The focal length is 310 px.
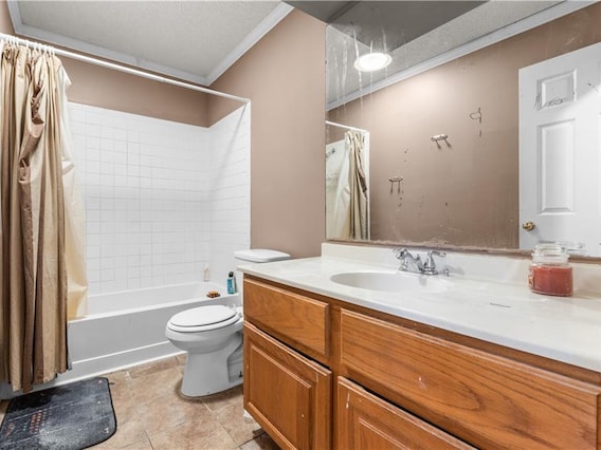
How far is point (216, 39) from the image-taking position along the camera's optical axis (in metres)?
2.35

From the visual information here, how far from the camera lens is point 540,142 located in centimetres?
104

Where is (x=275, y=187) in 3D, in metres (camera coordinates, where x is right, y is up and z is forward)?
(-0.18, 0.26, 2.13)

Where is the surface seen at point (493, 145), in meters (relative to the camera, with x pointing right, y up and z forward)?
(0.70, 0.29, 1.15)

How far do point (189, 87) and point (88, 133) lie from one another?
1.00 meters

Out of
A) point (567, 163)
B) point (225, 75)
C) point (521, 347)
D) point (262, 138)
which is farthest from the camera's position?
point (225, 75)

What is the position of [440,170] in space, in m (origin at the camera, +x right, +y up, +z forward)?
(0.58, 0.23, 1.31)

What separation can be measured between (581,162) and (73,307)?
268 centimetres

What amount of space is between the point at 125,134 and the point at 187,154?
56 centimetres

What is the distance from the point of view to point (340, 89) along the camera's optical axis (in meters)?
1.68

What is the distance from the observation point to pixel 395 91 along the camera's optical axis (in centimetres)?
146

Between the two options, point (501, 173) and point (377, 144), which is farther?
point (377, 144)

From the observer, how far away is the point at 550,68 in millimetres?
1025

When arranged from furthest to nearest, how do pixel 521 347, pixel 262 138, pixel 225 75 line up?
pixel 225 75 → pixel 262 138 → pixel 521 347

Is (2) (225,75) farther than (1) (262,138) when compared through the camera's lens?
Yes

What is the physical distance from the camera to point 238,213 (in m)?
2.58

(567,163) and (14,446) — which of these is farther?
(14,446)

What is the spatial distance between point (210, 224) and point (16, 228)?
1.57 metres

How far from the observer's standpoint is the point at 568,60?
39.2 inches

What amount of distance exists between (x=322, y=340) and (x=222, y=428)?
35.5 inches

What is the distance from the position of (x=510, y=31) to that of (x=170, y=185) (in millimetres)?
2689

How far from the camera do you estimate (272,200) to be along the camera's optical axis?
2158 mm

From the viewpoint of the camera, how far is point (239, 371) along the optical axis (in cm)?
192
